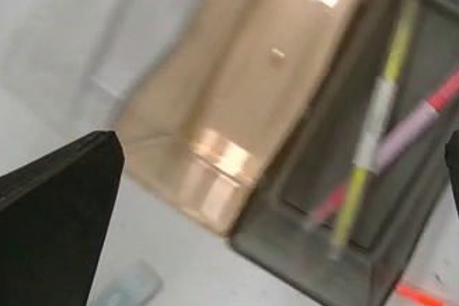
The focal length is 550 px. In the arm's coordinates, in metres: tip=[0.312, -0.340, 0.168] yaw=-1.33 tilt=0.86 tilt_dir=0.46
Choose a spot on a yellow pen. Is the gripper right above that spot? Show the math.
Yellow pen: pixel (386, 86)
Where the gripper would land: (366, 96)
Offset right in the image: about 0.012 m
Offset up in the image: about 0.005 m
Image right, in the arm's axes = (cos(yaw), sin(yaw)) = (cos(-1.33), sin(-1.33)) = (0.238, -0.971)
Image up, in the arm's axes = (-sin(yaw), cos(yaw)) = (0.971, 0.238)
Move = offset right * image right + offset up * image up = 0.012 * (0.238, -0.971) + 0.005 * (0.971, 0.238) = (0.008, -0.010) m
New position = tip + move = (0.312, -0.340) + (0.008, -0.010) = (0.320, -0.350) m
Distance to move = sqrt(0.008^2 + (-0.010)^2) = 0.013 m
Lined up (within 0.02 m)? 0.013 < 0.02, so yes
